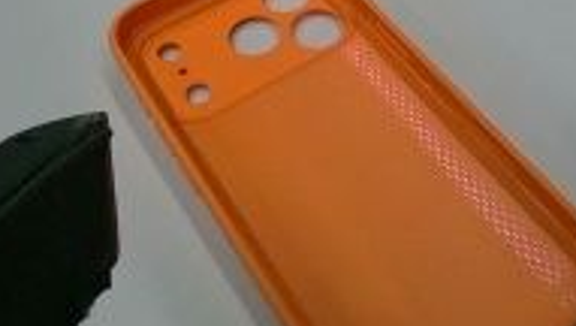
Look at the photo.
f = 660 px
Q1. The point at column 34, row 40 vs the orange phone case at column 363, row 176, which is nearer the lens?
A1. The orange phone case at column 363, row 176.

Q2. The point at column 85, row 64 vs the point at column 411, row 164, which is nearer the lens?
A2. The point at column 411, row 164.

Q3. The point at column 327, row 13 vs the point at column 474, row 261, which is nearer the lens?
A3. The point at column 474, row 261.

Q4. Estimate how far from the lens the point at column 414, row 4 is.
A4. 22 centimeters.

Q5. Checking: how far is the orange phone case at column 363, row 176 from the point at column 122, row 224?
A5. 7 centimeters.

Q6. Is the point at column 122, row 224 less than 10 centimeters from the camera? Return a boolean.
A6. False

